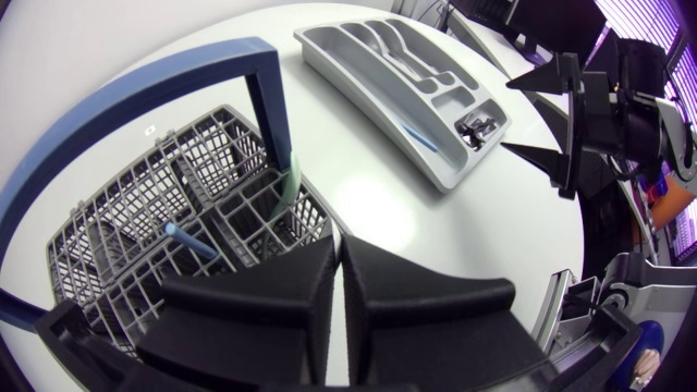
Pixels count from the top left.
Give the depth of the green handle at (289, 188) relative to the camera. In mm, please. ~138 mm
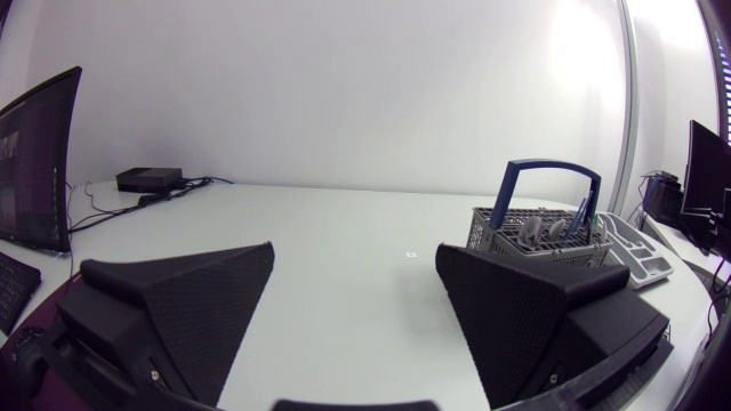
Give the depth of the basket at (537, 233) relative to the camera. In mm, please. ~256 mm
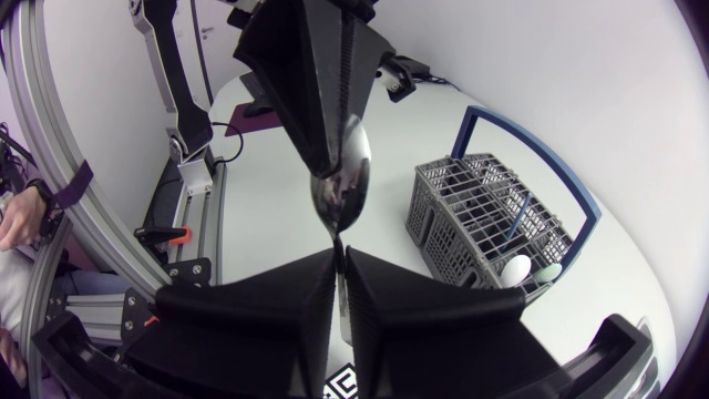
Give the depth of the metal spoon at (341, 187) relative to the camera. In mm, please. ~87 mm
